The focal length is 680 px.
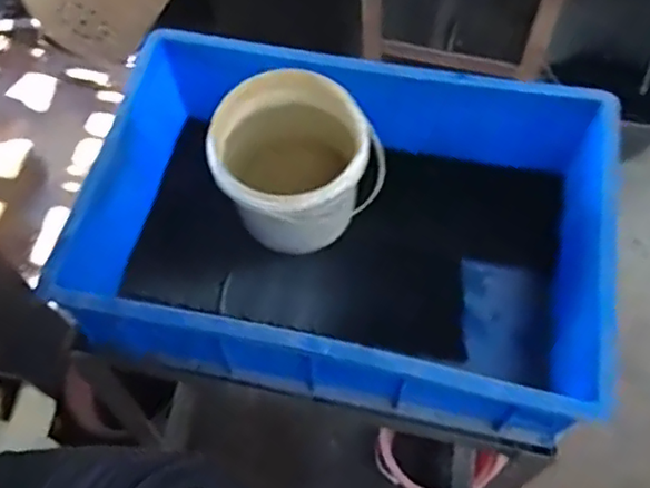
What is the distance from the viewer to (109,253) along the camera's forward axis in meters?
0.73

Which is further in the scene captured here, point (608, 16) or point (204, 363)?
point (608, 16)

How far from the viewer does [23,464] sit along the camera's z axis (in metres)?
0.35

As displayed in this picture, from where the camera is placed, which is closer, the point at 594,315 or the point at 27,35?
the point at 594,315

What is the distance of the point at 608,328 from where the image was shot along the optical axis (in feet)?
1.95

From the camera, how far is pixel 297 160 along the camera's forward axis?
0.80m

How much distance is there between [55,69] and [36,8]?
0.28 metres

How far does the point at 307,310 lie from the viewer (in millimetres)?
766

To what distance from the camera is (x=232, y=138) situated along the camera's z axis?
760 millimetres

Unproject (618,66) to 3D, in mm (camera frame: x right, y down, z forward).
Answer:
(702, -425, 1636)

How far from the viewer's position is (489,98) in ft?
2.53

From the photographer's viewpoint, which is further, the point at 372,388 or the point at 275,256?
the point at 275,256

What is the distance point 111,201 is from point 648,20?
1.40m

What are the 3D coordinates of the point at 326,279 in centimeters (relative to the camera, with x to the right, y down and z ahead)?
(0.2, 4.0, 78.1)

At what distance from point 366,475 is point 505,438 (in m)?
0.63

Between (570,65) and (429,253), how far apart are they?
110.9 centimetres

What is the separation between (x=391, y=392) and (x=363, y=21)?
88.8 centimetres

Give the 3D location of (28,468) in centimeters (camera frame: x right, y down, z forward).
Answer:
(-15.4, 11.7, 35.6)

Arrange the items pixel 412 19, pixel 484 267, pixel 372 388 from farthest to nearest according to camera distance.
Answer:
pixel 412 19, pixel 484 267, pixel 372 388

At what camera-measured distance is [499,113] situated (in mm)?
777

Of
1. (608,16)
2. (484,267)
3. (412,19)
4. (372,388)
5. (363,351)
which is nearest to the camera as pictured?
(363,351)

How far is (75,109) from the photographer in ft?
5.39

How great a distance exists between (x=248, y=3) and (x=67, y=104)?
0.59 m
